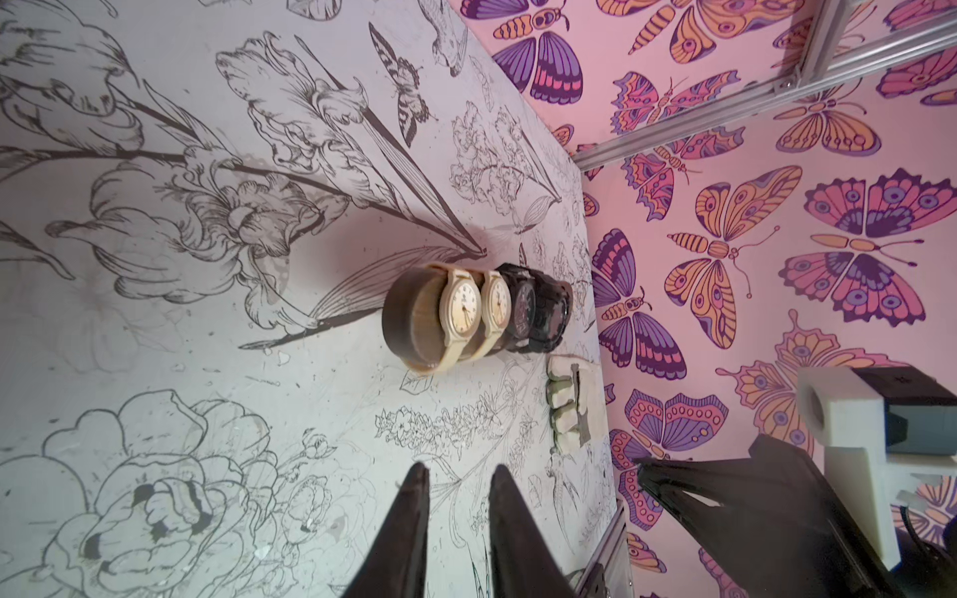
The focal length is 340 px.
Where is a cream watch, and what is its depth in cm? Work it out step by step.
Pixel: (496, 295)
Edge pixels: (483, 356), (500, 275)
Apparent size = √((500 − 483)² + (356 − 275)²) = 83 px
True size ≈ 5.1 cm
Distance from the camera = focal length × true size / apparent size = 340 × 5.1 / 83 = 20.9 cm
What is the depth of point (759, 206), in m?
0.63
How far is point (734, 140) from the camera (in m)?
0.66
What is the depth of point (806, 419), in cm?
18.7
